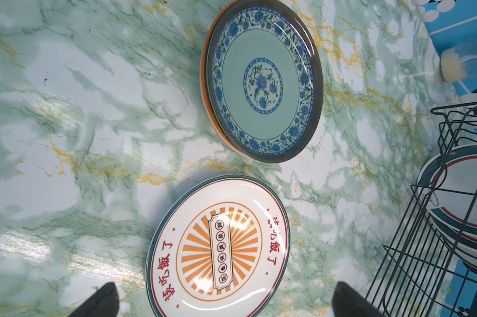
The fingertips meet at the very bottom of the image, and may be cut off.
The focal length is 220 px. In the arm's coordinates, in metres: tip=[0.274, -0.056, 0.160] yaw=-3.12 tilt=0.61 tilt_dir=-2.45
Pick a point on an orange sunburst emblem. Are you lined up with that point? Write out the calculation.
Orange sunburst emblem: at (218, 256)
Spot straight below the gripper: (152, 208)
Offset right in the image ≈ 0.074 m
Offset up in the image ≈ -0.063 m
Image right, in the arm's axes = (cos(yaw), sin(yaw)) = (cos(-3.12), sin(-3.12)) = (-1.000, -0.022)
Image up, in the arm's axes = (-sin(yaw), cos(yaw)) = (0.022, -1.000)
Move = offset right × image right + offset up × image up = 0.074 × (-1.000, -0.022) + (-0.063) × (0.022, -1.000) = (-0.075, 0.061) m
New position = tip + move = (0.274, -0.056) + (-0.075, 0.061) = (0.199, 0.005) m
Length of the move = √((-0.075)² + 0.061²) = 0.097 m
Lined up (within 0.02 m)? 0.097 ≥ 0.02, so no
